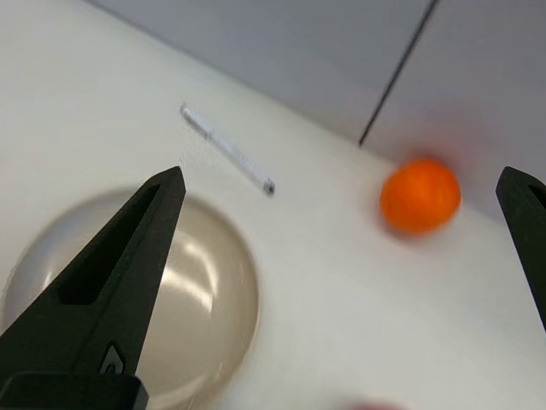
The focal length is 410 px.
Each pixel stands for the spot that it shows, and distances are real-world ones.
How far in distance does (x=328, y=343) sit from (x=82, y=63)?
42.1cm

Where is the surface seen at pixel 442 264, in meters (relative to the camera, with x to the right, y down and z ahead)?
(0.181, 0.063, 0.425)

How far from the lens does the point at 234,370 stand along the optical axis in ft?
1.19

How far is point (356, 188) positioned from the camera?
1.493ft

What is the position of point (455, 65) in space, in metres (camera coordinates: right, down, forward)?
(0.150, -0.115, 0.324)

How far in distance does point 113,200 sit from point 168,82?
0.538 ft

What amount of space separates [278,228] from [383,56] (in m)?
0.20

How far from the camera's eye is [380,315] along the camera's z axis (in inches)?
15.74

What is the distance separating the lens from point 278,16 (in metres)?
0.39

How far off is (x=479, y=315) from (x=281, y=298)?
20.5 cm

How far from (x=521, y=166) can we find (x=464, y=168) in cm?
5.4

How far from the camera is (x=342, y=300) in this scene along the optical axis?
1.323 ft

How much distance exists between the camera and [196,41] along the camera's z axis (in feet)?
1.58

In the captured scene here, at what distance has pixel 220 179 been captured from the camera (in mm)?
446

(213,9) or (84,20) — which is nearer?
(213,9)

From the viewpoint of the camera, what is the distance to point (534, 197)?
103mm

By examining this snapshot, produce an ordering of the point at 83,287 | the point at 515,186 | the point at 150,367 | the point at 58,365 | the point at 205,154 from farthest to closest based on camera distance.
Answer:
the point at 205,154 > the point at 150,367 > the point at 515,186 > the point at 83,287 > the point at 58,365

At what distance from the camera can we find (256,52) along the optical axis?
17.35 inches

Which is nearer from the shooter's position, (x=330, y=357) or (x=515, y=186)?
(x=515, y=186)

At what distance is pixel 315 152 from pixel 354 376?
24.1cm

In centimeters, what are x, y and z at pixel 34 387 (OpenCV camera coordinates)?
(-3.5, 2.7, 6.3)

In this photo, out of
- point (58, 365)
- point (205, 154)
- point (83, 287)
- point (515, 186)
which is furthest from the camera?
point (205, 154)

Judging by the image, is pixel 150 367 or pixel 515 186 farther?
pixel 150 367
